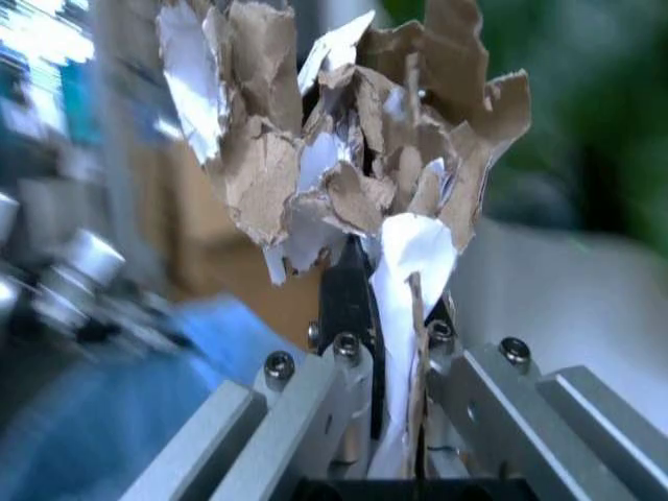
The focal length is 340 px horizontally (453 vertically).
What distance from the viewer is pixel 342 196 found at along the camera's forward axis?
11.7 centimetres

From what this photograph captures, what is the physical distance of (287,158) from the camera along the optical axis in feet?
0.40

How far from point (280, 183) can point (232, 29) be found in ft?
0.15

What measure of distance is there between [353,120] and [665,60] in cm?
21.8

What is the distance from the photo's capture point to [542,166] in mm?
264

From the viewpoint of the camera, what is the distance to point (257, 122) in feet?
0.40

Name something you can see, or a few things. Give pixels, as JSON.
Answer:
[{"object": "crumpled brown-and-white paper wad", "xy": [346, 157]}]

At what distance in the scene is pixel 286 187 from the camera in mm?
121

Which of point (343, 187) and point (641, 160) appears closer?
point (343, 187)

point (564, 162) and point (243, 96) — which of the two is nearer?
point (243, 96)

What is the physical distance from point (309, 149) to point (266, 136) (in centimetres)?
1.6

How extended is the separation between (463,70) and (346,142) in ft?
0.15

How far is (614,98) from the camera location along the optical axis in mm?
225

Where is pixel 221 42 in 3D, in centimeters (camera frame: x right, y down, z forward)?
(-3.9, -5.7, 11.9)

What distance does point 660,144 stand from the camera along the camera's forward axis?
0.20 meters

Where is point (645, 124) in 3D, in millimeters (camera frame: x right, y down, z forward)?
(200, -61, 211)

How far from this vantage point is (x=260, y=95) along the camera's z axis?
0.400 feet

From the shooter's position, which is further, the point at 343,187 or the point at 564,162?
the point at 564,162
